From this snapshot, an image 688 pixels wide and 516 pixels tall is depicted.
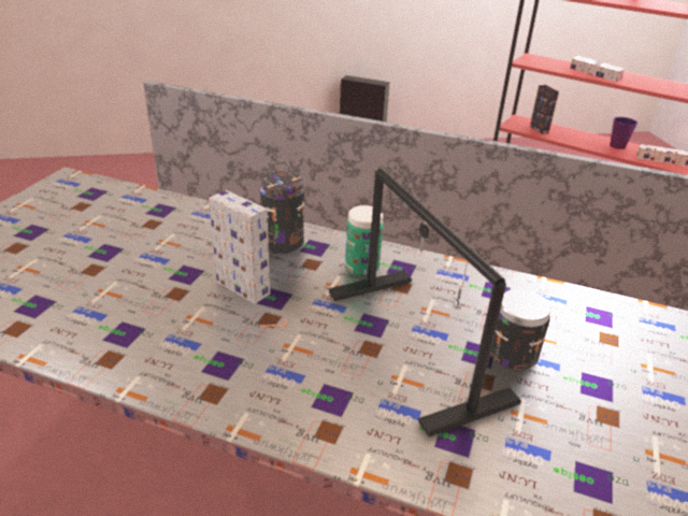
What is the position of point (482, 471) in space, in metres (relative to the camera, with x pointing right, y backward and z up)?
(0.184, -0.801, -0.284)

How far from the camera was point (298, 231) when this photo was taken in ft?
3.927

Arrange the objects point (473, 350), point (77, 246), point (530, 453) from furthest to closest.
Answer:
point (77, 246) → point (473, 350) → point (530, 453)

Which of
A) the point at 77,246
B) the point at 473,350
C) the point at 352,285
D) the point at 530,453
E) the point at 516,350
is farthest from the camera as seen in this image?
the point at 77,246

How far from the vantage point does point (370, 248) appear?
3.526ft

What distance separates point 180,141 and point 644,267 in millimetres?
1307

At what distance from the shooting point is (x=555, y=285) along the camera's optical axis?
1.160 meters

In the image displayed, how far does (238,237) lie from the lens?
1.019m

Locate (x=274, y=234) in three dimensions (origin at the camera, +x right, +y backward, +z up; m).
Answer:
(-0.136, -1.186, 0.045)

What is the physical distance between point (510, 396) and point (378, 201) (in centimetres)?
37.5

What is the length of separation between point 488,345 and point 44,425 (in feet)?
4.936

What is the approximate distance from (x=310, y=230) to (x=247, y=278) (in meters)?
0.273

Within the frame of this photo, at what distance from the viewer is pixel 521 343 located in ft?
3.036

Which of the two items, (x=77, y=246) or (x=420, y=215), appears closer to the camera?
(x=420, y=215)

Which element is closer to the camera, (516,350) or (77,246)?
(516,350)

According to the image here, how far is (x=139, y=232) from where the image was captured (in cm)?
125.7

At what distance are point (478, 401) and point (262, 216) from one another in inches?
17.68

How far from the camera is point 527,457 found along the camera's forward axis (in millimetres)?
823

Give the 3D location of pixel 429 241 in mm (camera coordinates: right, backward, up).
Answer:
(234, -1651, 46)

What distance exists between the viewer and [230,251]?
3.447ft

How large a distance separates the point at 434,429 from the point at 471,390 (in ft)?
0.246

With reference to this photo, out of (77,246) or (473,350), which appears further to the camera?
(77,246)

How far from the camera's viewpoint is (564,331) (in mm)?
1047
